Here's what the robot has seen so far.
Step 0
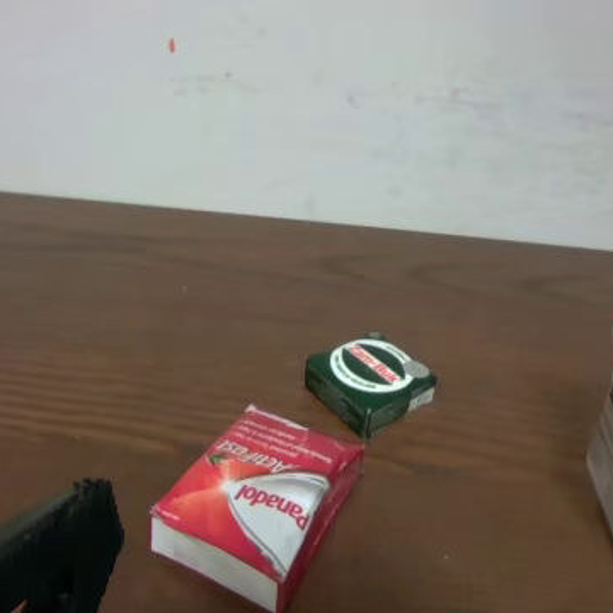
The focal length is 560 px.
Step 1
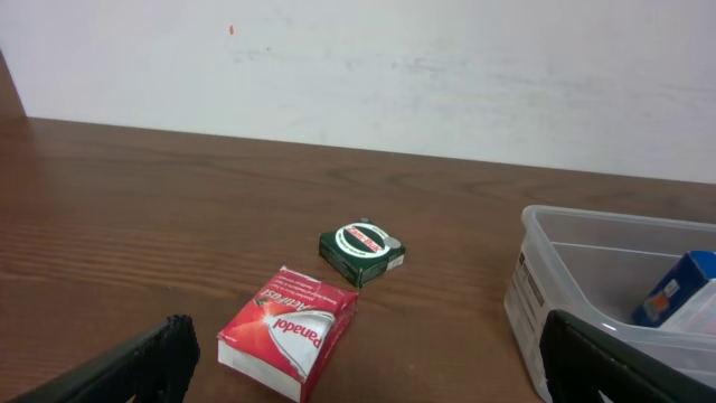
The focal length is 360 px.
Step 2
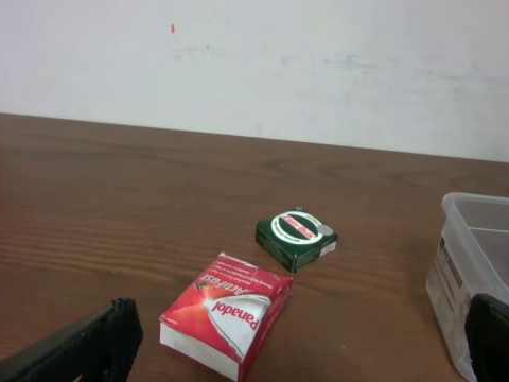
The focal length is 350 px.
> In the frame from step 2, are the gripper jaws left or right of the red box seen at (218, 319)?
Right.
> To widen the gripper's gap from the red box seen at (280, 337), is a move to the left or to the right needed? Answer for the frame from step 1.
Right.
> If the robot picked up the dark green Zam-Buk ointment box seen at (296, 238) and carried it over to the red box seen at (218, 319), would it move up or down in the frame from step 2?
Down.
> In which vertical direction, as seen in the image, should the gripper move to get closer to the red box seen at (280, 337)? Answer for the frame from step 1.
Down.
